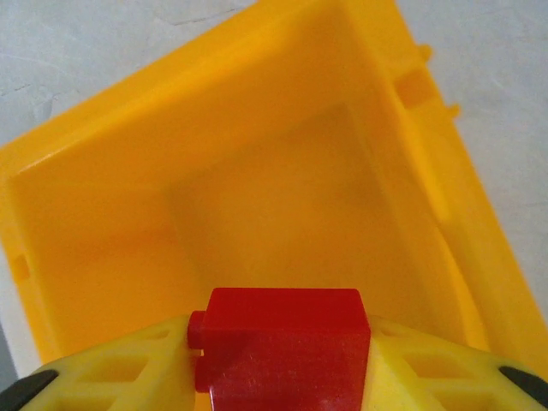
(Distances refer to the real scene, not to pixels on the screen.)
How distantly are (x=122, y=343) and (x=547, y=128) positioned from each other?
163 mm

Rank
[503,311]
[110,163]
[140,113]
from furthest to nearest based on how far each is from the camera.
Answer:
1. [110,163]
2. [140,113]
3. [503,311]

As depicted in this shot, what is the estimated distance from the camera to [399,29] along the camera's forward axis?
0.072 metres

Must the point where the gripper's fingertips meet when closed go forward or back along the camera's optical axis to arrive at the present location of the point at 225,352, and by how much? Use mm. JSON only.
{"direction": "back", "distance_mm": 17}

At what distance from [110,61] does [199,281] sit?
12.4cm

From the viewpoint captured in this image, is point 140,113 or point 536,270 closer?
point 140,113

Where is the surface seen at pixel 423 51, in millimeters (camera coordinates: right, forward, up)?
(33, 72, 33)

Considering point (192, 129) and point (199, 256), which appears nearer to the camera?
point (192, 129)

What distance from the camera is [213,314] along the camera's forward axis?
78 mm

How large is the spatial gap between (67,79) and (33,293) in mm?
137

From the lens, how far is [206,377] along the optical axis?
79 mm

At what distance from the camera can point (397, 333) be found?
0.077 metres

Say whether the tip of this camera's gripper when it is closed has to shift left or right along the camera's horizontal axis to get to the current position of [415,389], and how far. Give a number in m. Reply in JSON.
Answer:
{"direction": "right", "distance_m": 0.023}

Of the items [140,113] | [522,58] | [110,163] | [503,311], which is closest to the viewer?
[503,311]

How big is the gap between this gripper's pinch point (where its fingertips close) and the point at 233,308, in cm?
2.0

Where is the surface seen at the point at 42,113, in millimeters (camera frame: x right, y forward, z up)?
(-128, 187, 52)

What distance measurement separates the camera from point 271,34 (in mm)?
80

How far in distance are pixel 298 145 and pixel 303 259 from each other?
2.02 inches

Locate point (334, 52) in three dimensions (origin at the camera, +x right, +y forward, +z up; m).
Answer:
(0.018, 0.095, 0.044)

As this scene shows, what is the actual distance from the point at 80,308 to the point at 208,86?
0.075 meters

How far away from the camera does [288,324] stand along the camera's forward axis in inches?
2.92

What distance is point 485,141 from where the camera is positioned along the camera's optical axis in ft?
0.443

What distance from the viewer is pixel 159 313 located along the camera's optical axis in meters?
0.131

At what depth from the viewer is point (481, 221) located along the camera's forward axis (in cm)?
6.9

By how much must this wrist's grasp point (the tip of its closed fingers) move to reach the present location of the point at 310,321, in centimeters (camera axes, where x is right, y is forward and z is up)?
(0.8, -1.8, 0.9)

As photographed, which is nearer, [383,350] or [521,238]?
[383,350]

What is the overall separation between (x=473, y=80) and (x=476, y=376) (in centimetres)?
12.0
